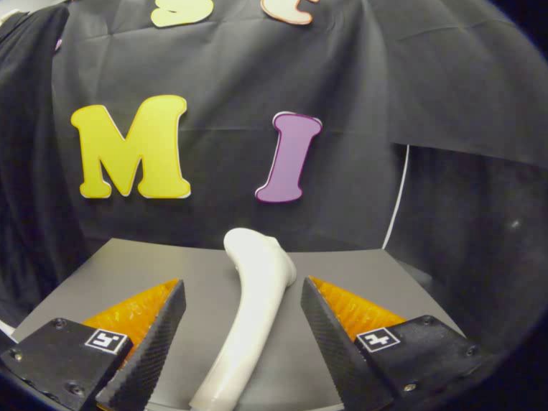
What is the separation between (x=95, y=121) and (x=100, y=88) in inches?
4.79

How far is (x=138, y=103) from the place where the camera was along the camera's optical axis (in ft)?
1.616

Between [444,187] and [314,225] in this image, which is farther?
[314,225]

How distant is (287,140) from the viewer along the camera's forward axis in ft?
1.983

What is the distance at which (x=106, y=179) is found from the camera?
0.544 metres

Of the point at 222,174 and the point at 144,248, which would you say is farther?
the point at 222,174

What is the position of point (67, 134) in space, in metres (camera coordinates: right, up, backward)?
(-0.630, 0.244, -0.463)

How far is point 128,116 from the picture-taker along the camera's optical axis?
498 millimetres

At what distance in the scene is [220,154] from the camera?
1.935ft

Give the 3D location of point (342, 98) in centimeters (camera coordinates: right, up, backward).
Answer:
(20.8, 34.3, -57.6)

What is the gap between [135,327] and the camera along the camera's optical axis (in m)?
0.080

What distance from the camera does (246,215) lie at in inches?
25.99

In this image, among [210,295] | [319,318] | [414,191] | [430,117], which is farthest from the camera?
[414,191]

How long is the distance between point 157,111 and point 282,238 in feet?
1.829

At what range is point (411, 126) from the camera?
491 millimetres

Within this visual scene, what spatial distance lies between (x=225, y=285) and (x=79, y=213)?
63.5cm

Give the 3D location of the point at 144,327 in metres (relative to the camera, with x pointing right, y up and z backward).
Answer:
(-0.059, -0.069, -0.082)

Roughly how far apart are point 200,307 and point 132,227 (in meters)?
0.515

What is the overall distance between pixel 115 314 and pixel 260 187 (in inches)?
22.35

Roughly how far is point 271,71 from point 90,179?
64.2 centimetres

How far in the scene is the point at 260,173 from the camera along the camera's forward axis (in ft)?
2.053

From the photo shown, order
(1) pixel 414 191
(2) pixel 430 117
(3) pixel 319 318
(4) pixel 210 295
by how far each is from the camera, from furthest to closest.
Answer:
(1) pixel 414 191
(2) pixel 430 117
(4) pixel 210 295
(3) pixel 319 318

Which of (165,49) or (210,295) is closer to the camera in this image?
(210,295)
